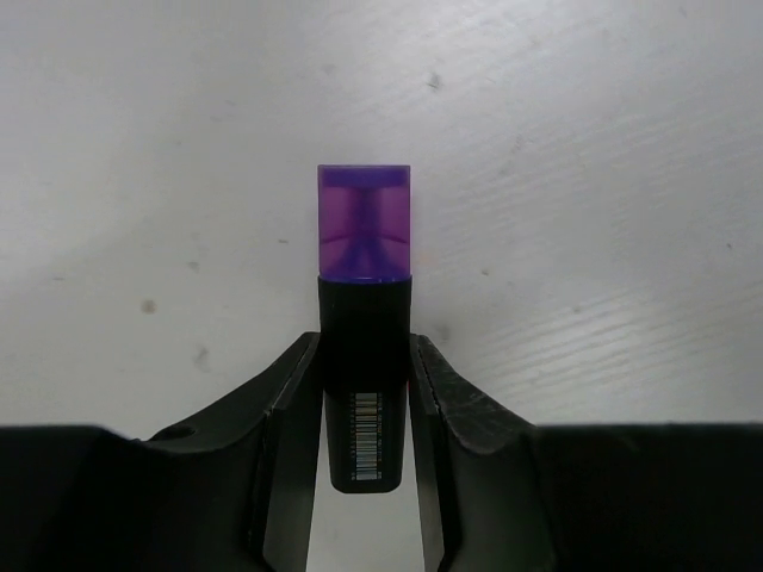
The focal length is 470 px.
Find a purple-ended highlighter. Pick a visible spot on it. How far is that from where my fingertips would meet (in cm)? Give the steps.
Where the fingertips would meet: at (366, 343), depth ~ 14.9 cm
Purple-ended highlighter: at (364, 201), depth ~ 11.5 cm
Ahead = object depth - fingertip depth = 11.5 - 14.9 = -3.4 cm
Right of the fingertips ~ 0.1 cm
Down from the fingertips ~ -3.9 cm
Distance = sqrt(ahead**2 + right**2 + down**2) = sqrt((-3.4)**2 + 0.1**2 + (-3.9)**2) = 5.2 cm
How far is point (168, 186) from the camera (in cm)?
16.2
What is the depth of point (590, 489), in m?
0.03
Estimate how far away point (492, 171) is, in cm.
15.2
